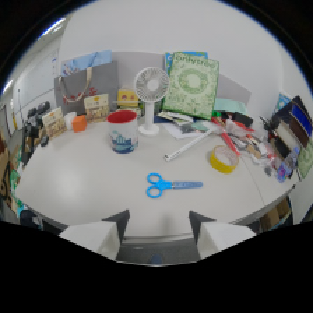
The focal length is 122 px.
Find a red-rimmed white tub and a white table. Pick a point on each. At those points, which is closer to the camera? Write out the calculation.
Red-rimmed white tub: at (125, 130), depth ≈ 27.7 cm
White table: at (84, 189), depth ≈ 23.8 cm
Depths: 23.8 < 27.7
Closer: white table
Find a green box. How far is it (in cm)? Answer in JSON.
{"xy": [190, 86], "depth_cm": 42.2}
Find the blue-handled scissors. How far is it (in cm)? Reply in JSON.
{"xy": [168, 185], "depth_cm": 25.7}
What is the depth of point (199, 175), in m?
0.29
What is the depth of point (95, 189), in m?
0.24
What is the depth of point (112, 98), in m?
0.47
